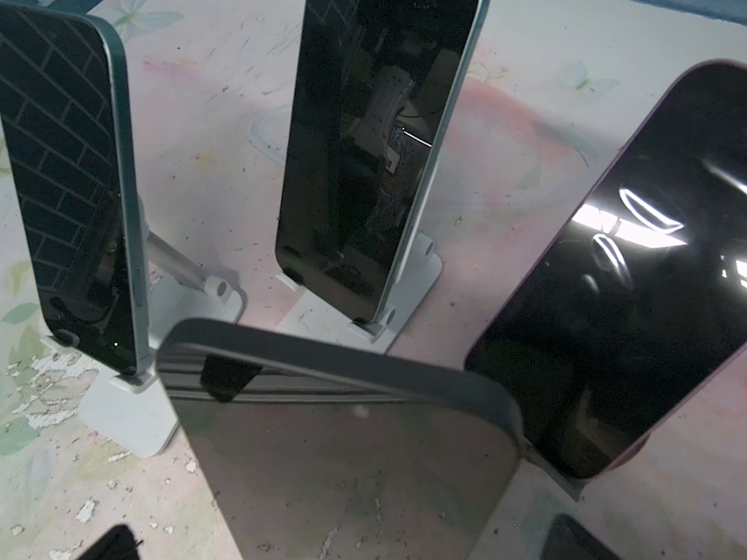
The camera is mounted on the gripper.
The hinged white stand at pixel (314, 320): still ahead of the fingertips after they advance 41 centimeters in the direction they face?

No.

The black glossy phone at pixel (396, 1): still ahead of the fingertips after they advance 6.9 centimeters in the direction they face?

Yes.

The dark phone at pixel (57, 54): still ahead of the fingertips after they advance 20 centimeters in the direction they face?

No.

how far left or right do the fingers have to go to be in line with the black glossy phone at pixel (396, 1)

About 2.2 centimeters right.

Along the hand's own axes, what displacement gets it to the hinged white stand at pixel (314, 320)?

Move 1.2 centimeters left, 4.5 centimeters down and 17.8 centimeters forward.

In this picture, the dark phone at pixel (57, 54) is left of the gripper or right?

Looks like left.

